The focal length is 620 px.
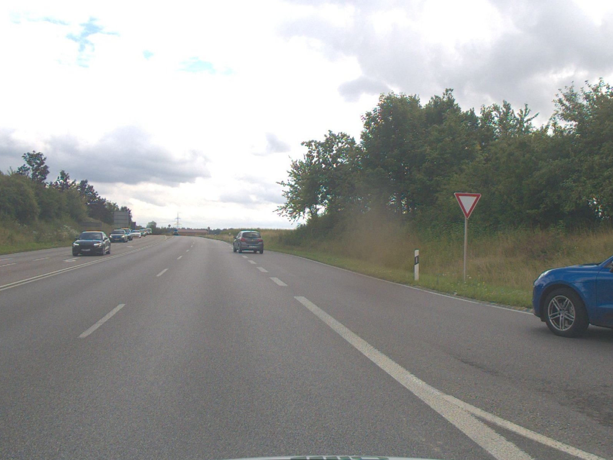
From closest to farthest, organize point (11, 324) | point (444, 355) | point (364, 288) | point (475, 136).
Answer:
point (444, 355)
point (11, 324)
point (364, 288)
point (475, 136)

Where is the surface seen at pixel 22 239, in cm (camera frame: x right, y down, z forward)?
(-2530, 81, 5521)

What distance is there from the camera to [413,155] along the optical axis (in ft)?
135

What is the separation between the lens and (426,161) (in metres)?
40.6

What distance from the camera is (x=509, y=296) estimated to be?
14816 mm

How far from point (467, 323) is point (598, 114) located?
19215mm

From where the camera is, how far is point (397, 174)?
4220 centimetres

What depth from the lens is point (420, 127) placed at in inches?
1771

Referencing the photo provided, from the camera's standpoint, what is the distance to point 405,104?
138 ft

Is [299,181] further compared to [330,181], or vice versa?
[299,181]

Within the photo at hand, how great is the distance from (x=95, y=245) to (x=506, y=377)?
3441cm

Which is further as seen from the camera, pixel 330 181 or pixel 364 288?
pixel 330 181

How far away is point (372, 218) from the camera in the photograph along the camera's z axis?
44663 mm

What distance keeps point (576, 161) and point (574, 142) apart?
1.97 meters

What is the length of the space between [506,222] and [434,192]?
10.6 m

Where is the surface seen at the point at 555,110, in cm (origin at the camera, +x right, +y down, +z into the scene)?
(1103, -504, 2737)

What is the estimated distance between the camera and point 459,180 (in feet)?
102

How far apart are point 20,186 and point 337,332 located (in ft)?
198

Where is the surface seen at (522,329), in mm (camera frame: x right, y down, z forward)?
(3530, 1550, 10140)

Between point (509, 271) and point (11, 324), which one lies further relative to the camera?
point (509, 271)

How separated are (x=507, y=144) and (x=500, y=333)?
88.1 ft

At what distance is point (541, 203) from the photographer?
2811cm

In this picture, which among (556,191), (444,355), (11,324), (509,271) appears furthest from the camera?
(556,191)
